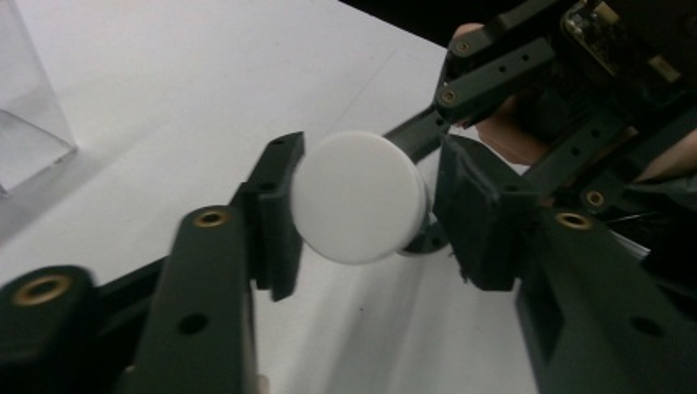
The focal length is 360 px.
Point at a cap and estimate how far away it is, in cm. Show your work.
Pixel: (357, 197)
Endpoints: (309, 152), (403, 246)
Size in pixels = √((403 − 309)² + (246 − 152)²) = 133 px
Real size ≈ 3.4 cm
Depth = focal length × real size / size in pixels = 360 × 3.4 / 133 = 9.2 cm
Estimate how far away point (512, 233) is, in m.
0.082
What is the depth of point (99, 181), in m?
0.193
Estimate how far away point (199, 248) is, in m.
0.070
